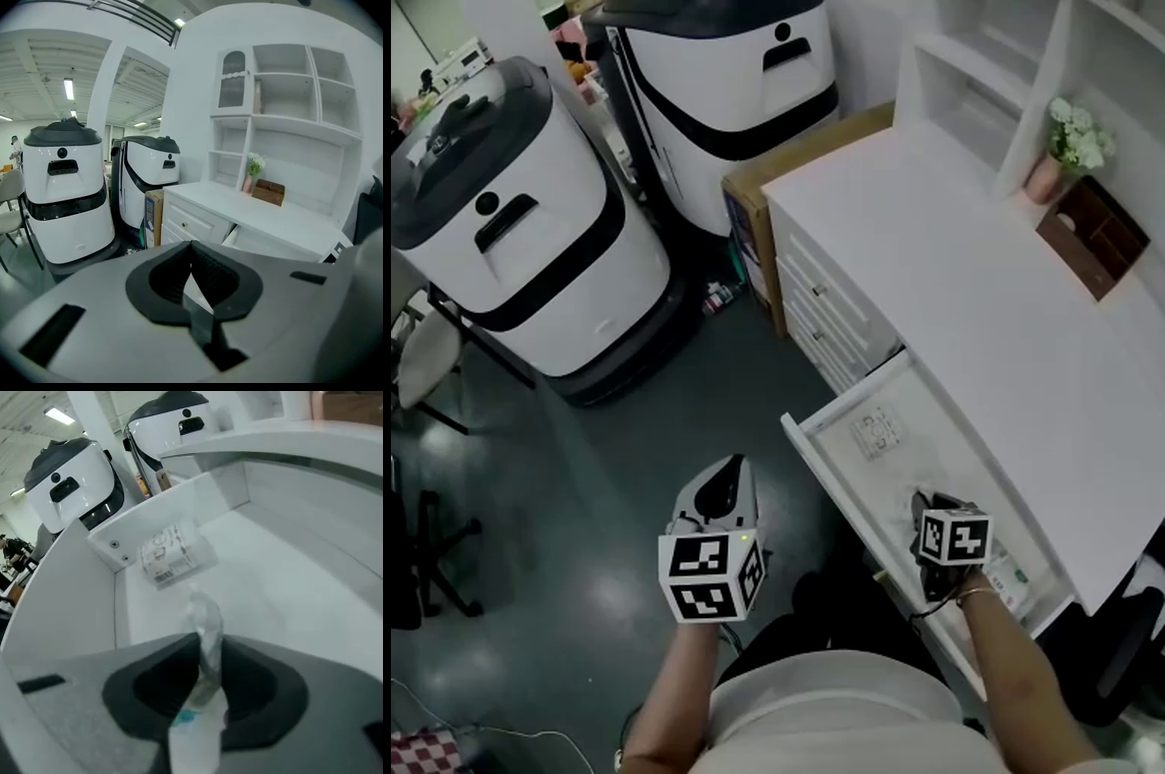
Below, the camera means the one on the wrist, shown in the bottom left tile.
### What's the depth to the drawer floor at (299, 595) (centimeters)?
12.8 cm

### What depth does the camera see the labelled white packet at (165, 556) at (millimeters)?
172 mm

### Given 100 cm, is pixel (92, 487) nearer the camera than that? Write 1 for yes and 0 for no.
1

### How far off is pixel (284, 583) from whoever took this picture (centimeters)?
14.1 cm

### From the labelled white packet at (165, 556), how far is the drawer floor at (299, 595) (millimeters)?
146 mm

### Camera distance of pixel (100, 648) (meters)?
0.152 m

